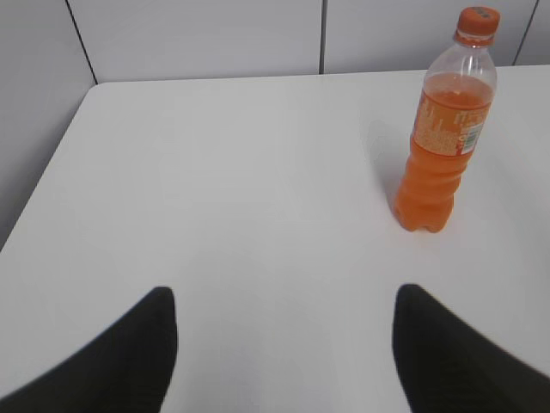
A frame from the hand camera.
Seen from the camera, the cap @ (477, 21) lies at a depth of 13.2in.
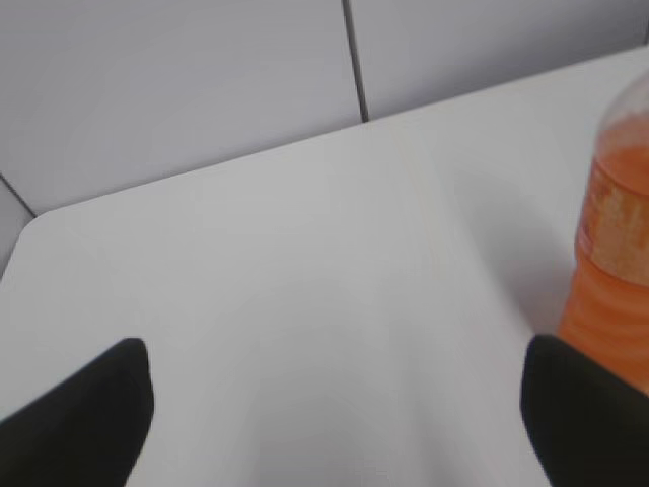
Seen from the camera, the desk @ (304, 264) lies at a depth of 16.1in.
